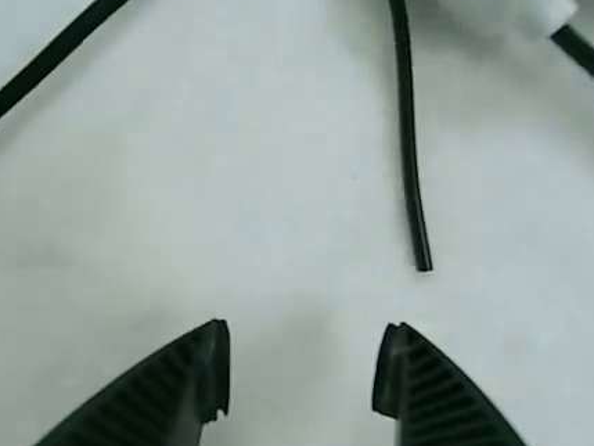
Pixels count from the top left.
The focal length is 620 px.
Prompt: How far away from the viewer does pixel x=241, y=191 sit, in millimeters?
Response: About 160 millimeters.

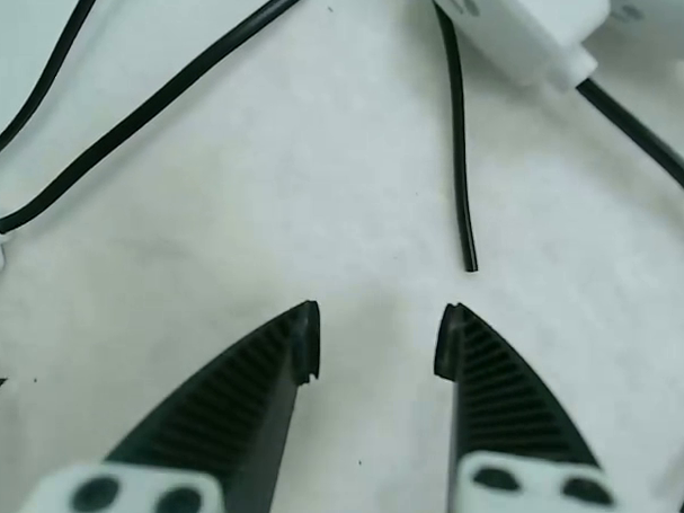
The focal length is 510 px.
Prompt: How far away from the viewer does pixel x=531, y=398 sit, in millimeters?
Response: About 97 millimeters.

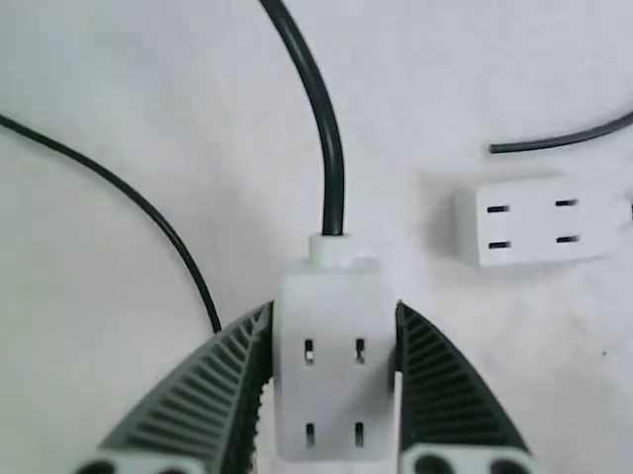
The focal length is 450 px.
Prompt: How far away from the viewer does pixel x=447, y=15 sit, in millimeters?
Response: About 159 millimeters.

